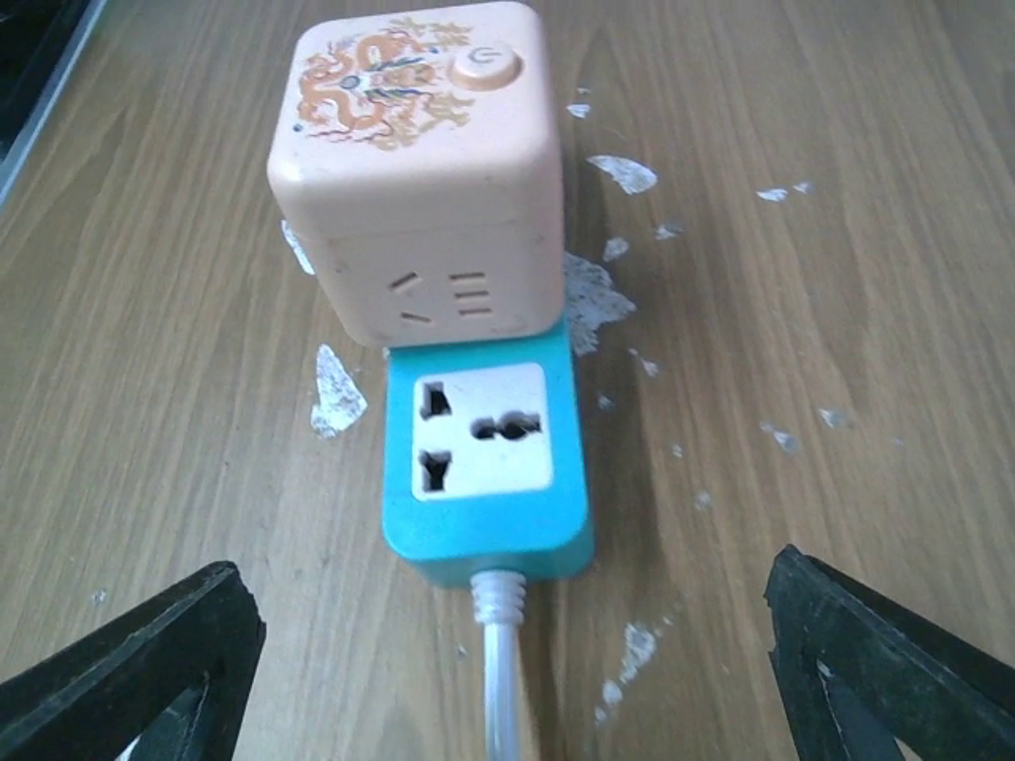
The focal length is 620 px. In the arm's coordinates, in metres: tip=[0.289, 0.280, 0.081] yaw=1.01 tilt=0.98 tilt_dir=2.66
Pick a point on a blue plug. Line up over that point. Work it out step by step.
Blue plug: at (484, 468)
Spot straight below the gripper: (546, 648)
Offset right in the picture: about -0.012 m
Offset up in the picture: about 0.037 m
Picture right, in the arm's axes = (cos(yaw), sin(yaw)) = (cos(1.01), sin(1.01)) = (0.532, 0.847)
Picture up, in the arm's axes = (-sin(yaw), cos(yaw)) = (-0.847, 0.532)
Move = offset right * picture right + offset up * picture up = -0.012 * (0.532, 0.847) + 0.037 * (-0.847, 0.532) = (-0.038, 0.010) m
New position = tip + move = (0.289, 0.280) + (-0.038, 0.010) = (0.251, 0.290) m
Distance to move = sqrt((-0.038)^2 + 0.010^2) = 0.039 m
Lined up to begin with (within 0.02 m)? 0.039 >= 0.02, so no
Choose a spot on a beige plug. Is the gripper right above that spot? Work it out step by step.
Beige plug: at (414, 165)
Spot straight below the gripper: (546, 648)
Offset right in the picture: about -0.015 m
Offset up in the picture: about 0.073 m
Picture right, in the arm's axes = (cos(yaw), sin(yaw)) = (cos(1.01), sin(1.01)) = (0.532, 0.847)
Picture up, in the arm's axes = (-sin(yaw), cos(yaw)) = (-0.847, 0.532)
Move = offset right * picture right + offset up * picture up = -0.015 * (0.532, 0.847) + 0.073 * (-0.847, 0.532) = (-0.070, 0.026) m
New position = tip + move = (0.289, 0.280) + (-0.070, 0.026) = (0.219, 0.306) m
Distance to move = sqrt((-0.070)^2 + 0.026^2) = 0.075 m
Lined up (within 0.02 m)? 0.075 >= 0.02, so no
